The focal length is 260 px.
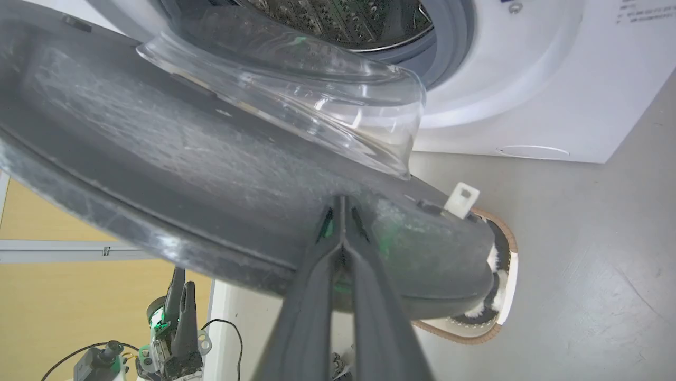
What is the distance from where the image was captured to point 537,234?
50.8 centimetres

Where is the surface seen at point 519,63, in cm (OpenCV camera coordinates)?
(17.5, -11.6, 24.1)

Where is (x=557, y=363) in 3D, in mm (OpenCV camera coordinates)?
(411, 329, 454)

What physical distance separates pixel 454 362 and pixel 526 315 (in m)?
0.191

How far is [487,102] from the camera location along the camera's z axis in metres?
0.326

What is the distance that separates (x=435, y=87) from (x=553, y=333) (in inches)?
20.21

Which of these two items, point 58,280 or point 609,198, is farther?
point 58,280

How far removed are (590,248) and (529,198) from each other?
13.3 cm

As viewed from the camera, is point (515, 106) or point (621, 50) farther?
point (515, 106)

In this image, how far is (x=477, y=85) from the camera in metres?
0.303

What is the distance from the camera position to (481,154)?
0.559m

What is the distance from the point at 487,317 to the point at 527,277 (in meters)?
0.136

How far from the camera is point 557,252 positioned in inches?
19.04

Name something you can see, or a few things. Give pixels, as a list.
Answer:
- steel drum (344, 21)

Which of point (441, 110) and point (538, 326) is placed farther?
point (538, 326)

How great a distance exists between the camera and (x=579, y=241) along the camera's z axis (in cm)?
46.5

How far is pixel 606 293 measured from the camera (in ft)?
1.410

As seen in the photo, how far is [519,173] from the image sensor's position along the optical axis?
0.542 m
